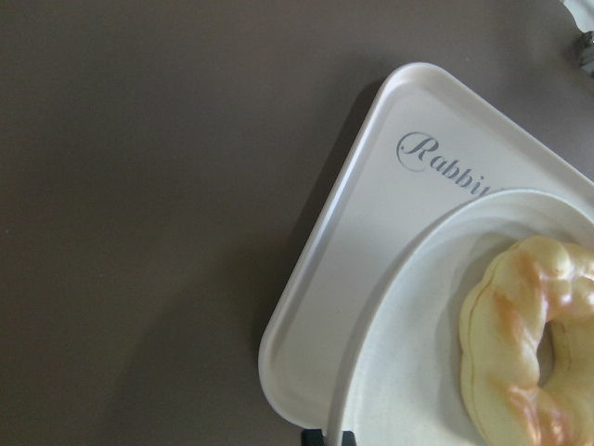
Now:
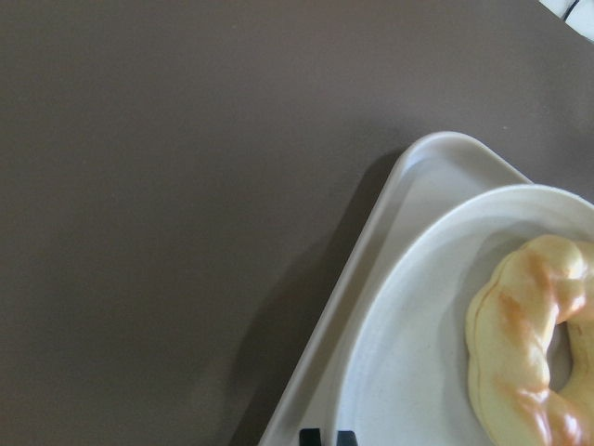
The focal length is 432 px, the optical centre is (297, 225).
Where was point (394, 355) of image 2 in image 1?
[387, 213]
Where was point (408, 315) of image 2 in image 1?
[397, 186]
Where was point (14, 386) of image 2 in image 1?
[143, 227]
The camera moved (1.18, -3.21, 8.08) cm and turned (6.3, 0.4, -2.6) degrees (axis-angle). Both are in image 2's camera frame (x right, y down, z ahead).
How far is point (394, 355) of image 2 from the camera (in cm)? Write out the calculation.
Same point in image 1: (387, 213)
Lens distortion: small
Corrected for the turn = (387, 213) rotated by (-6.3, -0.4, 2.6) degrees = (384, 265)
Parallax in y = 265 − 355 = -90 px
Pixels from centre = 265 − 225 = 40 px
Depth = (focal length × move down − pixels from centre × move ahead) ÷ parallax = (432 × (-3.21) − 40 × 8.08) ÷ (-90) = (-1386.72 − 323.2) ÷ (-90) = -1709.92 ÷ (-90) = 19.0 cm
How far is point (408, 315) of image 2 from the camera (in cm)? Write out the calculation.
Same point in image 1: (397, 186)
Lens distortion: small
Corrected for the turn = (397, 186) rotated by (-6.3, -0.4, 2.6) degrees = (394, 238)
Parallax in y = 238 − 315 = -77 px
Pixels from centre = 238 − 225 = 13 px
Depth = (focal length × move down − pixels from centre × move ahead) ÷ parallax = (432 × (-3.21) − 13 × 8.08) ÷ (-77) = (-1386.72 − 105.04) ÷ (-77) = -1491.76 ÷ (-77) = 19.4 cm
